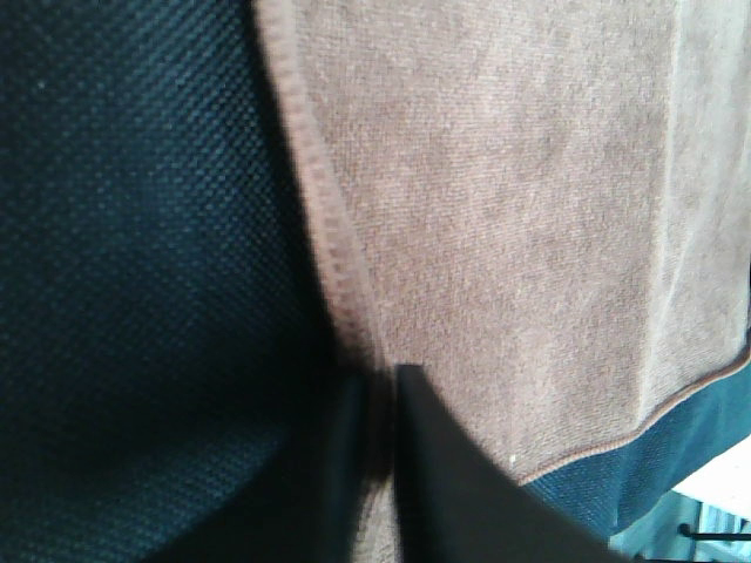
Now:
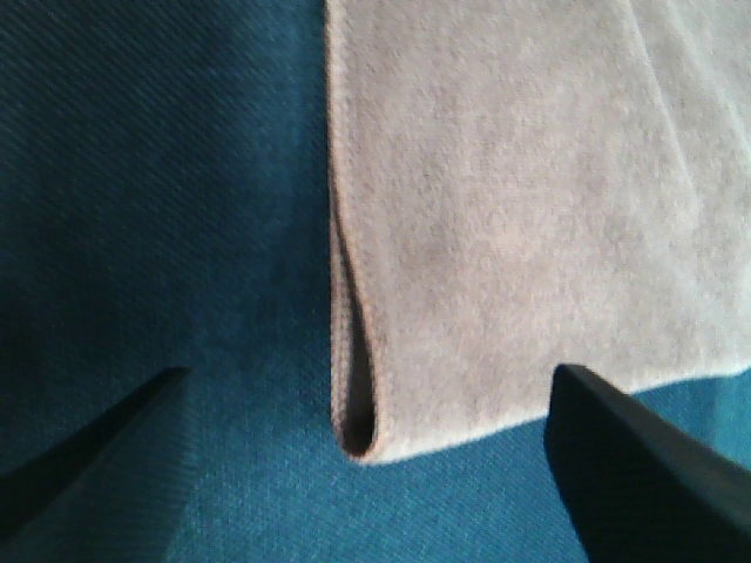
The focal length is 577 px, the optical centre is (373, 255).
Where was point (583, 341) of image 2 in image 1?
out of view
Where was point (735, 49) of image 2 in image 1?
out of view
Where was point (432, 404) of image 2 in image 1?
out of view
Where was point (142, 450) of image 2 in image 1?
on the gripper
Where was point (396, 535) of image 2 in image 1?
out of view
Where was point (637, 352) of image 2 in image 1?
out of view
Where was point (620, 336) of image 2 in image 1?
out of view
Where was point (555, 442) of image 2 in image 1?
on the gripper
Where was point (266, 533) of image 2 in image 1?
out of view
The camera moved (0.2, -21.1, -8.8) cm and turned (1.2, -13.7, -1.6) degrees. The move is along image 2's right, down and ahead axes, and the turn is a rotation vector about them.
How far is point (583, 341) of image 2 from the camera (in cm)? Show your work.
Match in image 1: out of view, so can't triangulate
Depth ≈ 19.9 cm
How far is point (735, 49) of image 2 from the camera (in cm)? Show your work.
Match in image 1: out of view, so can't triangulate
Depth ≈ 21.2 cm
